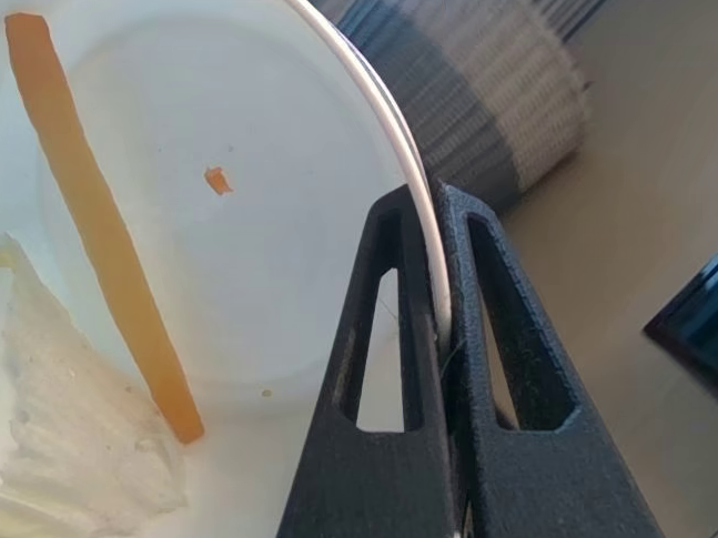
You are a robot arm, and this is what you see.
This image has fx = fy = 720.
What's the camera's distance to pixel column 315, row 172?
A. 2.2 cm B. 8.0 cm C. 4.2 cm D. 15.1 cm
D. 15.1 cm
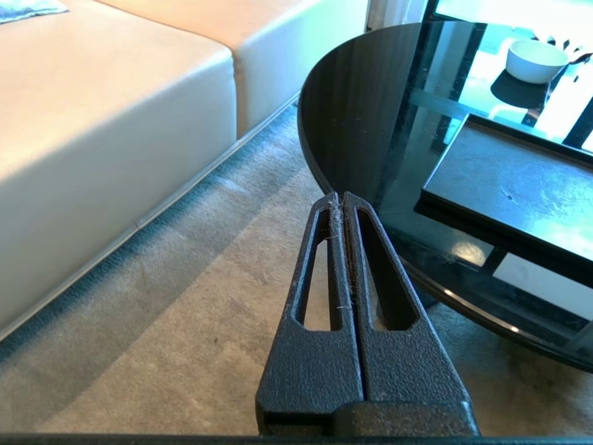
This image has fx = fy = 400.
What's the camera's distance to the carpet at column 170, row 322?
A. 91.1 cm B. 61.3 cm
A. 91.1 cm
